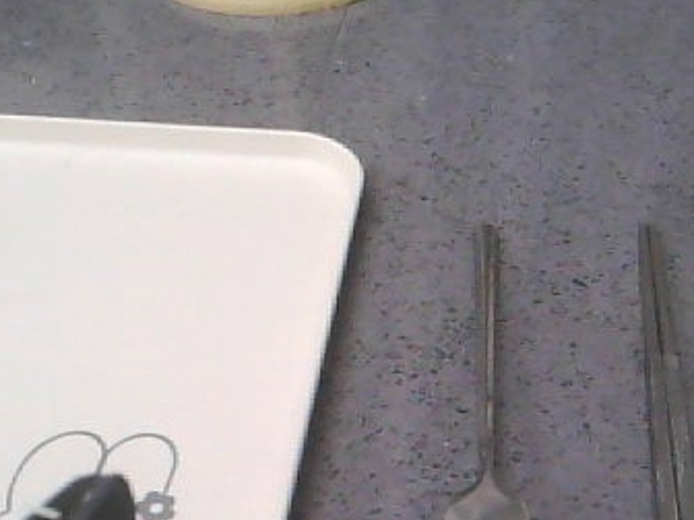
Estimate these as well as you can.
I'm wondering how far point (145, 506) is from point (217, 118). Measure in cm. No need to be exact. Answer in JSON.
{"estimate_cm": 22}
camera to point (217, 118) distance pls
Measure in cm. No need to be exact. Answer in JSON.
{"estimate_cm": 47}
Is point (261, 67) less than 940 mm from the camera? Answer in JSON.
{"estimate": true}
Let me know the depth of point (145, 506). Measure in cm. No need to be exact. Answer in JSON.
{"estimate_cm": 30}
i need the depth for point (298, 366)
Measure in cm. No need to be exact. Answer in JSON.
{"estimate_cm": 35}
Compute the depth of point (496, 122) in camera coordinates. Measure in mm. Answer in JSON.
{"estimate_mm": 459}
